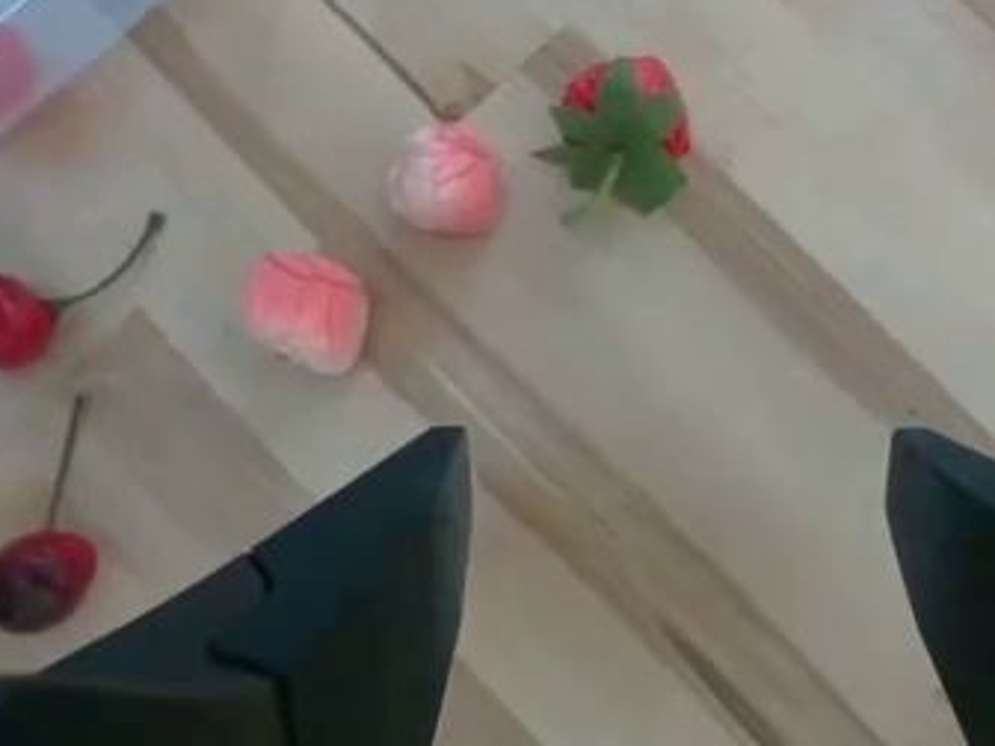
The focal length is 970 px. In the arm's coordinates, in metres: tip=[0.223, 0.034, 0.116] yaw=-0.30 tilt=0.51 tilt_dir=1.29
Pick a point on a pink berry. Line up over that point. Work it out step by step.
Pink berry: pixel (303, 309)
Going straight down, the gripper lands at: (661, 464)
Gap right in the picture ≈ -0.082 m
Gap up in the picture ≈ 0.034 m
Picture right, in the arm's axes = (cos(yaw), sin(yaw)) = (cos(-0.30), sin(-0.30)) = (0.955, -0.296)
Picture up, in the arm's axes = (-sin(yaw), cos(yaw)) = (0.296, 0.955)
Move = gap right * picture right + gap up * picture up = -0.082 * (0.955, -0.296) + 0.034 * (0.296, 0.955) = (-0.068, 0.057) m
Target = tip + move = (0.223, 0.034) + (-0.068, 0.057) = (0.155, 0.091) m
Length of the move = sqrt((-0.068)^2 + 0.057^2) = 0.089 m
Lined up to begin with (within 0.02 m)? 0.089 >= 0.02, so no
